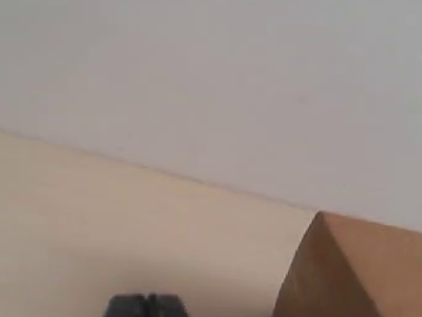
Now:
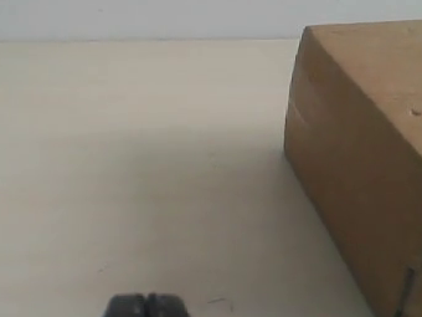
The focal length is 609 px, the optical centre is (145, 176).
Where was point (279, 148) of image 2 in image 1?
[268, 313]
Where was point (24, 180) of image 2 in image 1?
[23, 279]
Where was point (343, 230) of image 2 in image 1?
out of view
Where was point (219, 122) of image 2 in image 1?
[217, 271]
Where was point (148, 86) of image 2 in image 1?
[157, 218]
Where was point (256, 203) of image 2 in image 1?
out of view
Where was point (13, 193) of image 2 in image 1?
[10, 289]
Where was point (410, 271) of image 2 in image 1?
out of view
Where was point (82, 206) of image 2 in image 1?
out of view
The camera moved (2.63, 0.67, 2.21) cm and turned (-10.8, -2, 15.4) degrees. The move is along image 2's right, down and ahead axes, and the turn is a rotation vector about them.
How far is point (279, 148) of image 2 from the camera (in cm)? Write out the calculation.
In image 1: (268, 313)
Lens distortion: small
With the camera's turn undone = (268, 313) rotated by (10.8, 2, -15.4) degrees = (304, 158)
Parallax in x = 304 - 279 = 25 px
Pixels from centre = 304 - 145 = 159 px
Depth = (focal length * move right - pixels from centre * move ahead) / parallax = (609 * 2.63 - 159 * 2.21) / 25 = (1601.67 - 351.39) / 25 = 1250.28 / 25 = 50.0 cm
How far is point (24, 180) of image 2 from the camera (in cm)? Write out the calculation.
In image 1: (23, 279)
Lens distortion: small
With the camera's turn undone = (23, 279) rotated by (10.8, 2, -15.4) degrees = (63, 189)
Parallax in x = 63 - 24 = 39 px
Pixels from centre = 63 - 145 = -82 px
Depth = (focal length * move right - pixels from centre * move ahead) / parallax = (609 * 2.63 - (-82) * 2.21) / 39 = (1601.67 - (-181.22)) / 39 = 1782.89 / 39 = 45.7 cm
